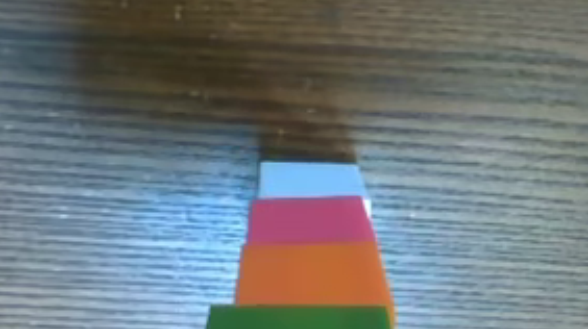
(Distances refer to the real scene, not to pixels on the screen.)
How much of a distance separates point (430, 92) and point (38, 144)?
0.10 m

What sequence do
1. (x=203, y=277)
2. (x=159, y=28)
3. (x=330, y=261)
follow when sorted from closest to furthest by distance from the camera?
(x=330, y=261) < (x=159, y=28) < (x=203, y=277)

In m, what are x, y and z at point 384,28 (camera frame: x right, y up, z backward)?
(0.023, 0.034, -0.170)

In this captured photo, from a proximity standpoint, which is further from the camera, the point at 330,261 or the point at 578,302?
the point at 578,302

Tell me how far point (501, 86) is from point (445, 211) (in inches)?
1.43

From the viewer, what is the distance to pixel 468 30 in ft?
0.56

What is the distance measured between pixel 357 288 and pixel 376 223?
0.242 feet

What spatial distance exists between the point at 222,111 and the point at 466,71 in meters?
0.06

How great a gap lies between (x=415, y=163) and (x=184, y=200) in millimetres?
62

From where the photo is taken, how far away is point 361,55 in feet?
0.56

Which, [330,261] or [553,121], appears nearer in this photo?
[330,261]

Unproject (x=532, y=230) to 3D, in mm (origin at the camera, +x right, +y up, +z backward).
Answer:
(67, -18, -188)

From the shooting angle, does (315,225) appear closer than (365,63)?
Yes

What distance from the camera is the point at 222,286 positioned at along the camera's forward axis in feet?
0.62

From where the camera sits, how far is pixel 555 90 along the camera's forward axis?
0.576ft

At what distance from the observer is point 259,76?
0.17 m

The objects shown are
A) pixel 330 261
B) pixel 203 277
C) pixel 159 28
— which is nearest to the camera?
pixel 330 261

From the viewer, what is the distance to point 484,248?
0.620 feet

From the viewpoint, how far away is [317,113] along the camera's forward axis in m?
0.18

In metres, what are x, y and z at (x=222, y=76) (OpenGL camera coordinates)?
(-0.018, 0.022, -0.172)

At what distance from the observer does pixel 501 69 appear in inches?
6.83

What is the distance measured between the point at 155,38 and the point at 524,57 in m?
0.09

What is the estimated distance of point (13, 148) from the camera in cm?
17.7
